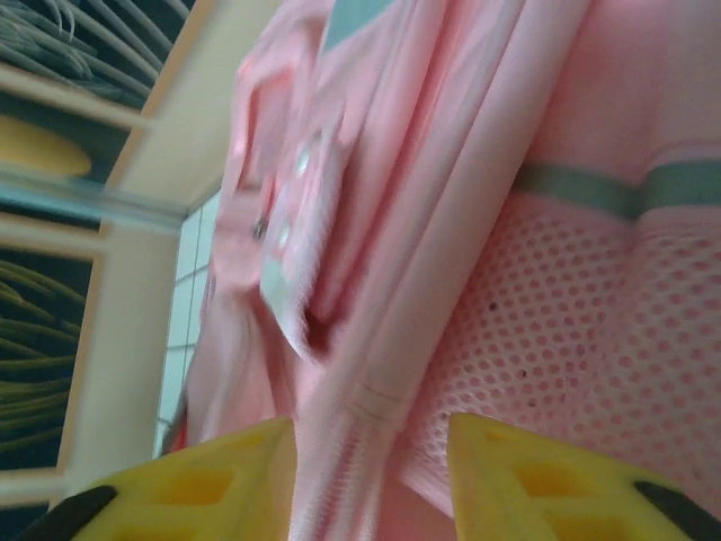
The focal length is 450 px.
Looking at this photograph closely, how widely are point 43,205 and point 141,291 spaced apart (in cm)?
18.4

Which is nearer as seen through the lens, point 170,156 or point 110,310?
point 170,156

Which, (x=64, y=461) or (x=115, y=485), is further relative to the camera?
(x=64, y=461)

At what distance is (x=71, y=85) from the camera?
17.37 inches

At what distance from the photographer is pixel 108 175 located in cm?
63.8

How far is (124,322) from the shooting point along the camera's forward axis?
0.698m

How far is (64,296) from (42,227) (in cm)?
10.9

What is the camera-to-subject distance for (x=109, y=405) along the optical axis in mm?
667

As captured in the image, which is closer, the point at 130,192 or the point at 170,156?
the point at 170,156

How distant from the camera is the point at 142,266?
2.384 feet

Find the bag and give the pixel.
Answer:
[373, 372]

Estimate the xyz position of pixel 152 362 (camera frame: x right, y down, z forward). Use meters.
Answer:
(-0.332, 0.139, 0.708)

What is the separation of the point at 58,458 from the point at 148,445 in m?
0.116

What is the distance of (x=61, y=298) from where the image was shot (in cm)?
65.7

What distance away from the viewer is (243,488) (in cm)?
6.4

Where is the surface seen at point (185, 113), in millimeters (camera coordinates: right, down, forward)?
(-187, -173, 473)

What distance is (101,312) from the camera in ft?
2.243
